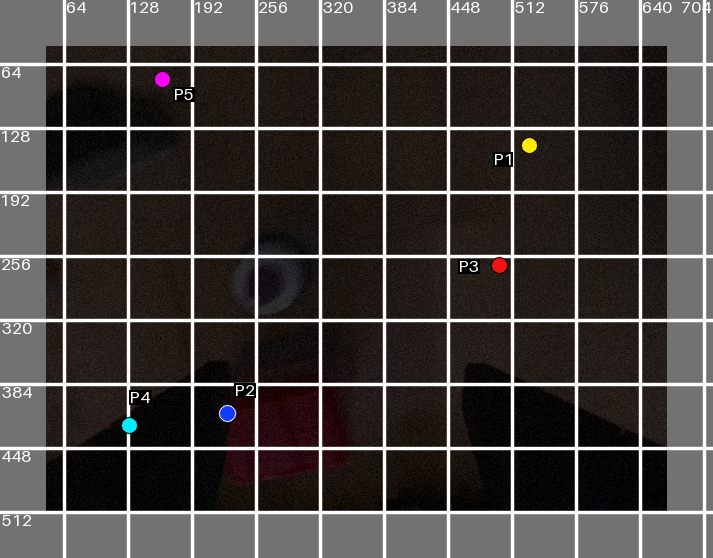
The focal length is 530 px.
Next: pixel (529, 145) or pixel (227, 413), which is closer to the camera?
pixel (227, 413)

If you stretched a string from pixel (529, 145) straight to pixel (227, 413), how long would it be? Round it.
10 inches

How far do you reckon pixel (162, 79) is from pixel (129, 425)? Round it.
10 inches

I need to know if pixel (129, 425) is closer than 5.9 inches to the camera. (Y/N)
Y

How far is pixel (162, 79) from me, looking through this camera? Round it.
11 inches

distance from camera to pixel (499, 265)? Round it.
12 inches

